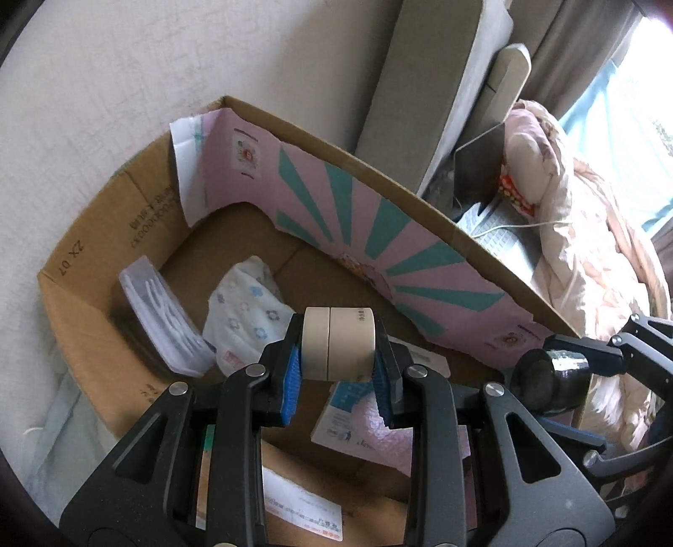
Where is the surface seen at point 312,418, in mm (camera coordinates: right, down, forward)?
(-19, 128, 194)

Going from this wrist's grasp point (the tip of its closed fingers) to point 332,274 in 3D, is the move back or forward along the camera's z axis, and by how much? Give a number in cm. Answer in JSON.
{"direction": "forward", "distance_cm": 12.6}

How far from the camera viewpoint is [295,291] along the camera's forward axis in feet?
0.800

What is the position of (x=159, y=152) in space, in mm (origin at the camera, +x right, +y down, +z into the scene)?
(-127, -84, 141)

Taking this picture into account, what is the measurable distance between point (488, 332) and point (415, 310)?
67 mm

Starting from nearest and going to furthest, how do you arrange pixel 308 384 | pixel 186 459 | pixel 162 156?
pixel 186 459 → pixel 162 156 → pixel 308 384

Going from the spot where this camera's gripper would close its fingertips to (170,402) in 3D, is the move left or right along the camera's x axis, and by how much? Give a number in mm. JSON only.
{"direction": "left", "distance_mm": 49}

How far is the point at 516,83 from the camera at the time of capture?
1.232 ft

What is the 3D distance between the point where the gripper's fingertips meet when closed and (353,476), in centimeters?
15.6

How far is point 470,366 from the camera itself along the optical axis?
7.90 inches

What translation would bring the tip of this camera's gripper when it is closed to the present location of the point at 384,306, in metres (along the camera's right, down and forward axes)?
(0.049, 0.002, 0.118)

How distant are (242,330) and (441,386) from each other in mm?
150

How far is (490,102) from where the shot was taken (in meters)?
0.441

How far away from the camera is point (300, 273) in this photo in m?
0.251

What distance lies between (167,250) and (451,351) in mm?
280

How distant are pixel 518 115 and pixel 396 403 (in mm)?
886

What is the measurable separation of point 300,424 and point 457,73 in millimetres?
399

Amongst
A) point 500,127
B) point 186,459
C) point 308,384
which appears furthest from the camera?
point 500,127

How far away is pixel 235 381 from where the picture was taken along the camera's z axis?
7.2 centimetres

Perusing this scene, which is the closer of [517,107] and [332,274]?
[332,274]

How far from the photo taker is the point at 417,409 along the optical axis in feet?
0.218

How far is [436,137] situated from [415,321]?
239 millimetres

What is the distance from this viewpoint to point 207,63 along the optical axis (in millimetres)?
122

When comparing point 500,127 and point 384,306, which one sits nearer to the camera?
point 384,306

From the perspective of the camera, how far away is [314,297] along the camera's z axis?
0.803 ft

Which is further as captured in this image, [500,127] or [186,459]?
[500,127]

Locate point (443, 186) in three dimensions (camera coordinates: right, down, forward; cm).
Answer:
(17.5, -13.2, 37.2)
